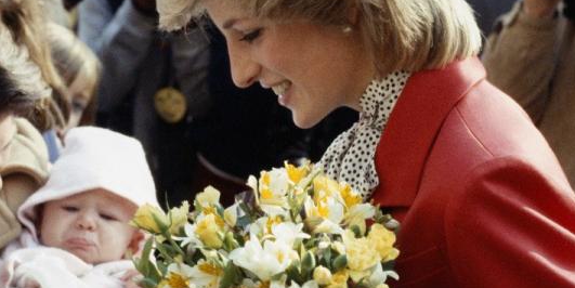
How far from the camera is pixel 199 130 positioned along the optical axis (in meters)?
4.73

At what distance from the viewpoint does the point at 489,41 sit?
4.33 m

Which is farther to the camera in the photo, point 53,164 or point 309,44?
point 53,164

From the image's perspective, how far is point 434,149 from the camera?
7.40 ft

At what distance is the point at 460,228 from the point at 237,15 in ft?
1.76

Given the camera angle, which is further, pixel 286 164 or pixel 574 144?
pixel 574 144

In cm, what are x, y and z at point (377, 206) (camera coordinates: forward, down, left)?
(230, 10, -14)

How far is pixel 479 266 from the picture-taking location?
213 centimetres

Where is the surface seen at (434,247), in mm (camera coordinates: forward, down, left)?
(2215, 160, -227)

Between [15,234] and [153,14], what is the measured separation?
5.82 feet

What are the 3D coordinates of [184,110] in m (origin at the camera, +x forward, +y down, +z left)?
(4.83, -0.11, 0.35)

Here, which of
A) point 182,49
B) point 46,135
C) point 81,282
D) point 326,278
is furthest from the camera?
point 182,49

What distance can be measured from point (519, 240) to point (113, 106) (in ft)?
9.96

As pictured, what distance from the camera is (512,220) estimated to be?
2.13 meters

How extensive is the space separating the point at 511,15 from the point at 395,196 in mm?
2051

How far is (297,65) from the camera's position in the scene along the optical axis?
7.85ft

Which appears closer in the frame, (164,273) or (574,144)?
(164,273)

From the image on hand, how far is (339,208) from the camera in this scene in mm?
2194

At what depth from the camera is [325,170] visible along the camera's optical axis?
8.56ft

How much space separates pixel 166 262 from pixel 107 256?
105 cm

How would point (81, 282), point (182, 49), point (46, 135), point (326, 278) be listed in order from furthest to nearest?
point (182, 49)
point (46, 135)
point (81, 282)
point (326, 278)

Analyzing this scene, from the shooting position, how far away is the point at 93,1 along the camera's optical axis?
17.6ft

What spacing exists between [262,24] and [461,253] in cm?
52
